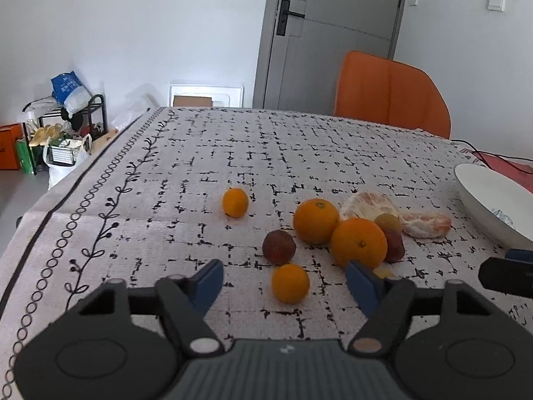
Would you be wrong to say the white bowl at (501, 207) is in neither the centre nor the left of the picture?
No.
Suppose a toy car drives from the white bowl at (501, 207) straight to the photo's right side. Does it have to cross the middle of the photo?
No.
